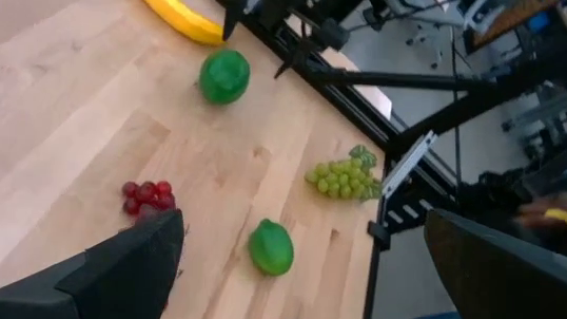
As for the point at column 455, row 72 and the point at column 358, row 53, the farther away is the point at column 455, row 72.
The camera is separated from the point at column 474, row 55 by 4.30 m.
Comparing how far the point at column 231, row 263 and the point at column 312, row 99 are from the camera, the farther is the point at column 312, row 99.
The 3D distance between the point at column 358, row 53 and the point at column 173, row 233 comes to 2.80 m.
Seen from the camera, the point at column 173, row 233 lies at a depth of 0.10 m.
